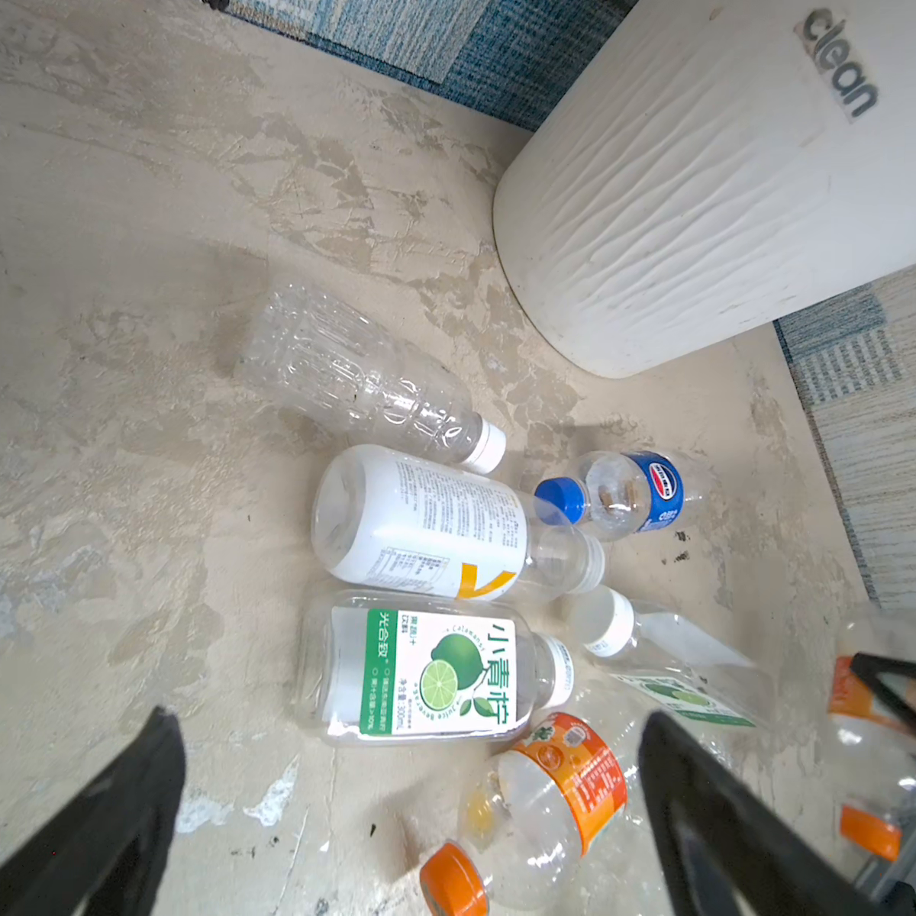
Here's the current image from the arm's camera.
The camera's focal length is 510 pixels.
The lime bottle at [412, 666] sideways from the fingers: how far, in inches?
0.1 in to the left
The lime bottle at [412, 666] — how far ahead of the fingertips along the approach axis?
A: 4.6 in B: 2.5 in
A
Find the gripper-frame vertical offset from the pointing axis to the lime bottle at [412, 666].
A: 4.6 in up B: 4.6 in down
B
